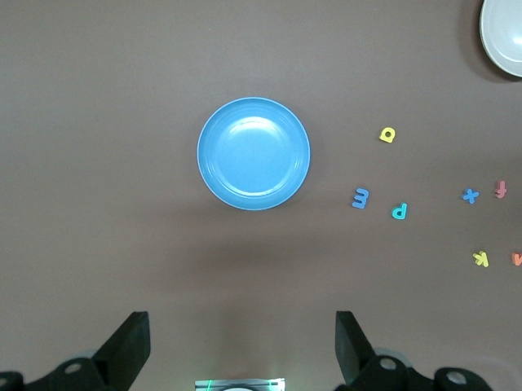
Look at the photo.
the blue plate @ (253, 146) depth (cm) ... 57.0
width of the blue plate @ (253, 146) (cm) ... 19.6
